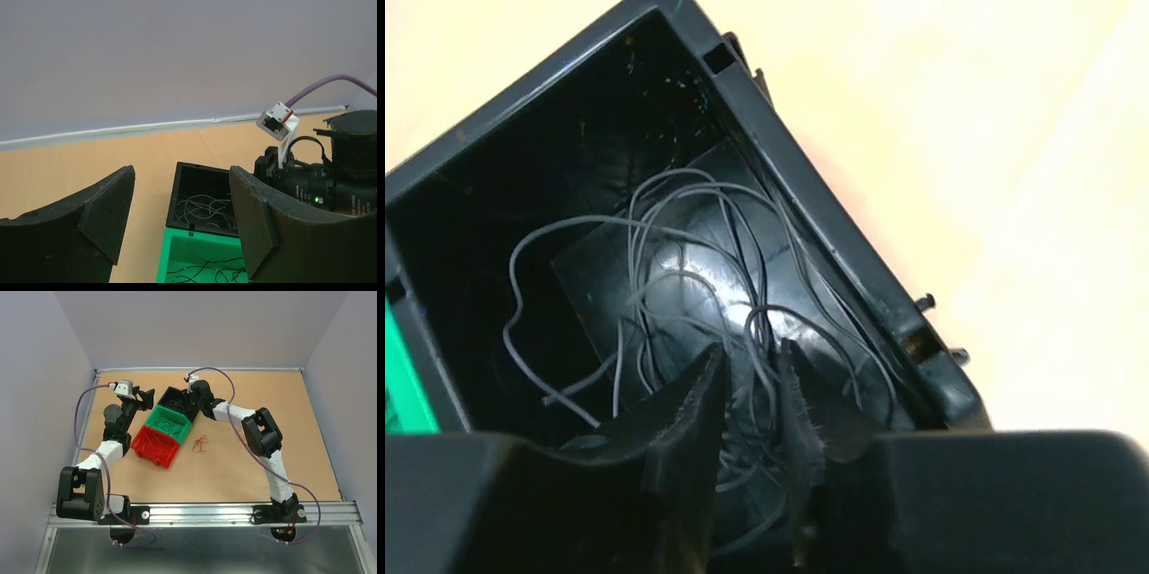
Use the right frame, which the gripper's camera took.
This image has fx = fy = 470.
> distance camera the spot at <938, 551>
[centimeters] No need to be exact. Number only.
3
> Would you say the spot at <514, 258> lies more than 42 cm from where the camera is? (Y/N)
N.
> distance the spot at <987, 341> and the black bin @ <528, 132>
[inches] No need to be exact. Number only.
7
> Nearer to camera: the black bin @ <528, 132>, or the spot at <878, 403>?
black bin @ <528, 132>
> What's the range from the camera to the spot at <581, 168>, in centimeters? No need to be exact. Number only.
16
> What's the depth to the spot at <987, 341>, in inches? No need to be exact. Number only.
7
